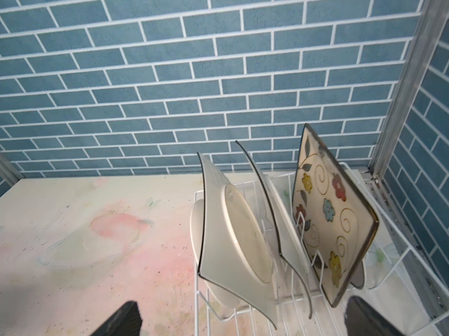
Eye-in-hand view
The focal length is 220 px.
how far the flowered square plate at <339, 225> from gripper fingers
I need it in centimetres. That's about 27.0 cm.
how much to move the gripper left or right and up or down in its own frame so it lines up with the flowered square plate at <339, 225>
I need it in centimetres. It's 14.9 cm to the right and 10.8 cm down in the gripper's frame.
